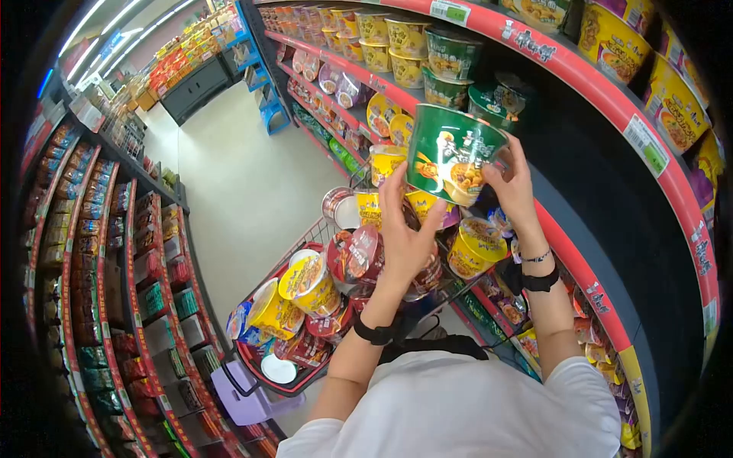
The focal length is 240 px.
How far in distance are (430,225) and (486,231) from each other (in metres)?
0.317

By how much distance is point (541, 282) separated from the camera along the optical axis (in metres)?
0.278

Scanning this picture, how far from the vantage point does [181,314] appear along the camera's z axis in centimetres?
103.9

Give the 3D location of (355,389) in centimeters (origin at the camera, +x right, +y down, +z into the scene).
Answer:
(-3.1, 25.8, 31.2)

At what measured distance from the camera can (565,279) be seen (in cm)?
43.3

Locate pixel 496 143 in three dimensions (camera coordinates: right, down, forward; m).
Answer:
(0.145, -0.103, 0.241)

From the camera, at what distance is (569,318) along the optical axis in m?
0.265

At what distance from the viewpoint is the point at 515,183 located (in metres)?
0.268

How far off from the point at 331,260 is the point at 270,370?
374 mm

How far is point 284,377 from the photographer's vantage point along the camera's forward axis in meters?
0.528

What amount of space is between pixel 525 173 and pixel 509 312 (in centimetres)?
74.3

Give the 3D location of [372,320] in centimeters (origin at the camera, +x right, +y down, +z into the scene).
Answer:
(-0.4, 12.9, 31.2)

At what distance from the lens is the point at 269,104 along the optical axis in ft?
5.238

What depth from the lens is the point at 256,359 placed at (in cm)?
57.9

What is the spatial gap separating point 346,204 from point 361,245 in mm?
231

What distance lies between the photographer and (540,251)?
268 mm
